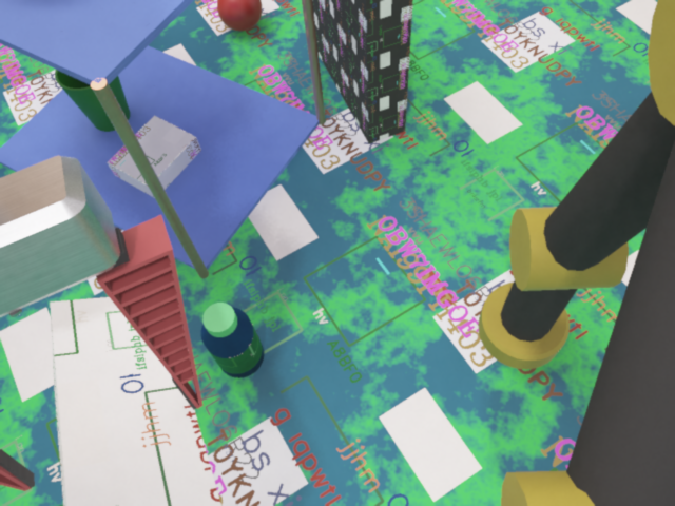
Estimate the camera's range to the box near x=160, y=151. (in mm)
~753 mm
Could you estimate how far the bottle near x=232, y=341 is from the camera? (in mm)
~568 mm
In three-dimensional space, how far apart are the box near x=160, y=151 and the bottle near x=232, y=341? (in mm)
~306 mm
Work out how far the spot at x=41, y=229 is from the camera's viewpoint. (in mm)
~219 mm
Along the viewing direction, how far away is the spot at x=349, y=232? (in mm)
~719 mm
Please determine how far apart the spot at x=41, y=229 and the spot at x=225, y=81 are. (in mm)
~670 mm
Given 300 mm, is the spot at x=239, y=367 nearer the camera than that? True or false?
false
